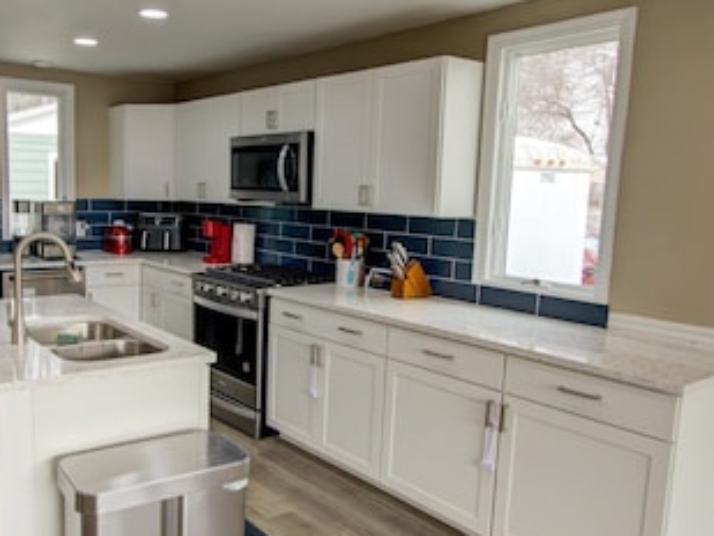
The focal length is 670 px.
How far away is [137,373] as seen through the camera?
6.85 feet

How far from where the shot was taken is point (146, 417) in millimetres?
2148

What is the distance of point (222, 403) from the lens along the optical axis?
4.03 m

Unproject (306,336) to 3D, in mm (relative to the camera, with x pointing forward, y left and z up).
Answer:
(3518, 283, -358)

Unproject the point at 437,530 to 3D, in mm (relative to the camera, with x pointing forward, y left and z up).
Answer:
(3010, -329, -1141)

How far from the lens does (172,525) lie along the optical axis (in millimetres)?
1863

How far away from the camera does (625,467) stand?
7.85 ft

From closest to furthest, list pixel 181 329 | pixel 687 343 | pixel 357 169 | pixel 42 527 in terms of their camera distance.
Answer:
pixel 42 527 → pixel 687 343 → pixel 357 169 → pixel 181 329

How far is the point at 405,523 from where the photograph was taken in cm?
304

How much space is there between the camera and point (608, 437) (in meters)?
2.43

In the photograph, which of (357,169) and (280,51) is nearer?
(357,169)

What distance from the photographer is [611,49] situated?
10.2ft

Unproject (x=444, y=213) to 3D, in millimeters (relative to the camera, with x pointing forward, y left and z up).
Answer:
(3436, -403, 262)

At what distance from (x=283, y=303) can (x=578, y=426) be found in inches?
65.7

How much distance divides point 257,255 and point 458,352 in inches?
93.0

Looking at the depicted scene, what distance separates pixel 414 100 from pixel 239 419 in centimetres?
203

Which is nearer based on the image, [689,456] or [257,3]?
[689,456]

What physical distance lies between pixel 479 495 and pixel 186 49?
3.21 metres

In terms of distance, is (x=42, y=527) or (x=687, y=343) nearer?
(x=42, y=527)

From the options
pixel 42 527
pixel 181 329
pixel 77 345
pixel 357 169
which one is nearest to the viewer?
pixel 42 527

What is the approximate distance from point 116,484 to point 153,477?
0.11 meters

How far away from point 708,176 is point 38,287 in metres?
3.83

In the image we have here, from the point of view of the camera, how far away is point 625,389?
7.81 ft
